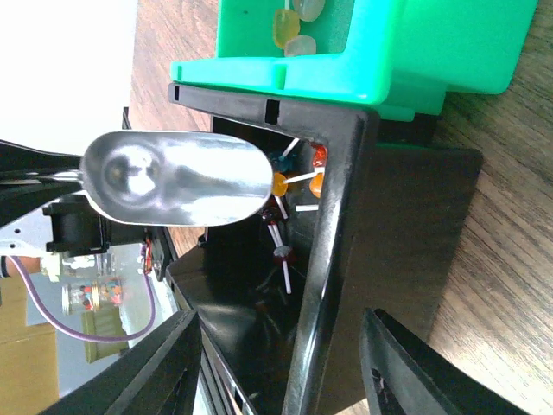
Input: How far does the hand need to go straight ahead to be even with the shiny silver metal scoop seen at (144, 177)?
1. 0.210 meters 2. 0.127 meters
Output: 2
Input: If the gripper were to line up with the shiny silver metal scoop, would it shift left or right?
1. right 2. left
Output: 2
